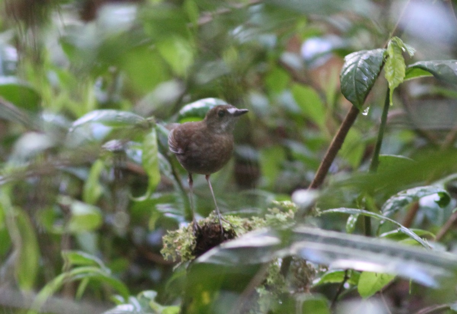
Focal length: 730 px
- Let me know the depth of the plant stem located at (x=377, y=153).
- 61.4 cm
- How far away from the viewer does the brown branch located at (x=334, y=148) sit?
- 62.5 cm
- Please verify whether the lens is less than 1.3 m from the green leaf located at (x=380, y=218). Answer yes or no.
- yes
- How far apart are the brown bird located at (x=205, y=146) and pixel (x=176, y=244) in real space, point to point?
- 15.9 cm
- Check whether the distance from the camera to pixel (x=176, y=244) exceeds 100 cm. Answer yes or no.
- no
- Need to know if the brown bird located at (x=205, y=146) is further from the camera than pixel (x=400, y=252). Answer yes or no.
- yes
